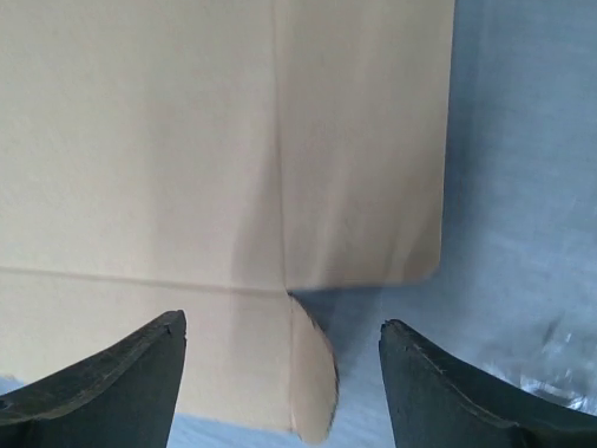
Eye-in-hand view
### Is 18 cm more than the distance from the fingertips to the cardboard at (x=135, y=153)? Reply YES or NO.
YES

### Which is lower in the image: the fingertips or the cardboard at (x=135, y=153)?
the fingertips

